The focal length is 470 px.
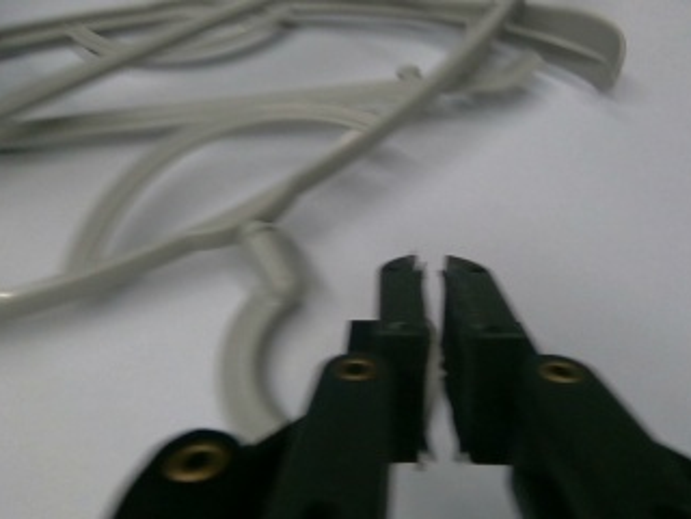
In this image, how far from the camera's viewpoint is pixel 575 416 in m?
0.058

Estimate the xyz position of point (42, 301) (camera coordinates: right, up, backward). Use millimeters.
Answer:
(-102, -14, -167)

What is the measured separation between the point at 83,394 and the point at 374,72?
184 mm

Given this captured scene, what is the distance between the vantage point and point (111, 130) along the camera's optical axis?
0.215 meters

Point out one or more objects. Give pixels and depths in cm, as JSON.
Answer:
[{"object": "hook", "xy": [255, 314], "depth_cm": 15.5}]

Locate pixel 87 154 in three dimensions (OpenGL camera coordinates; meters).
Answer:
(-0.114, 0.047, -0.217)

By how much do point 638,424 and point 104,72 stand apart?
26.9cm

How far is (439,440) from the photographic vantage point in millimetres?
124

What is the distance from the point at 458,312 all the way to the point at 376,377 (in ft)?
0.070

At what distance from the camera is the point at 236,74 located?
0.792 ft

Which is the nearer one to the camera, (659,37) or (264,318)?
(264,318)

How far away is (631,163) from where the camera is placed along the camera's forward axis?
0.184m

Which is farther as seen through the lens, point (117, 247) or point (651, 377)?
point (117, 247)

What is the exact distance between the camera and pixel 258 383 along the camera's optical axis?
0.476 ft

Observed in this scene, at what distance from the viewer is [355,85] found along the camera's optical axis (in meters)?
0.209

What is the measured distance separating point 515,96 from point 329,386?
0.193 m

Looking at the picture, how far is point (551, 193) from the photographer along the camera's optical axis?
0.179 meters

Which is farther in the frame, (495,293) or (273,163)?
(273,163)
